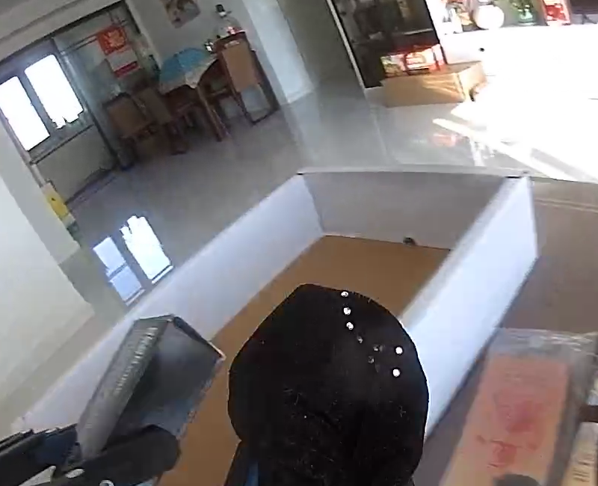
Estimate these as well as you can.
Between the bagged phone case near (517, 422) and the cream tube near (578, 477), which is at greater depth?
bagged phone case
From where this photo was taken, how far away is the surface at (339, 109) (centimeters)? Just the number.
396.6
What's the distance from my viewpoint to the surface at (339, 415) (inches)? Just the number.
3.7
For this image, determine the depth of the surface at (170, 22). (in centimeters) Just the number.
492.7
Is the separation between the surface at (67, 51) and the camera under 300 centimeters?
No.
